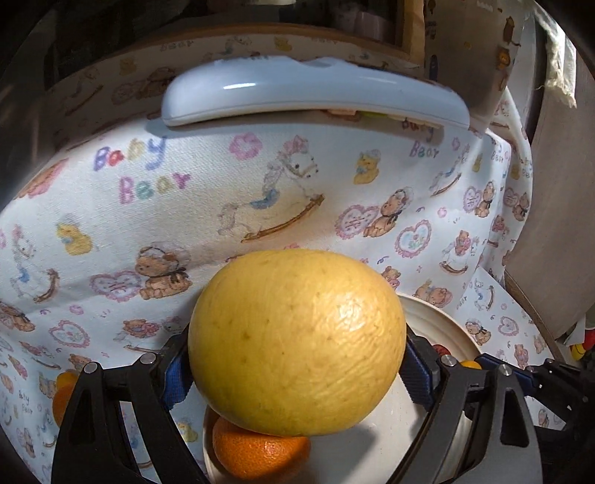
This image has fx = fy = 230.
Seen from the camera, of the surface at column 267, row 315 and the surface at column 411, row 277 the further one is the surface at column 411, row 277.
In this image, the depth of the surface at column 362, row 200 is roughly 112 millimetres.
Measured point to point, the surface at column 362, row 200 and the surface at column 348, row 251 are 39 millimetres apart.
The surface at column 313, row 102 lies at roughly 65 millimetres from the camera.
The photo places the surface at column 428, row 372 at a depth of 65 millimetres.
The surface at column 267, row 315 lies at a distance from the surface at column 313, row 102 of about 71 millimetres.
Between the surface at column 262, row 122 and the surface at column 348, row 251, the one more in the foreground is the surface at column 262, row 122.
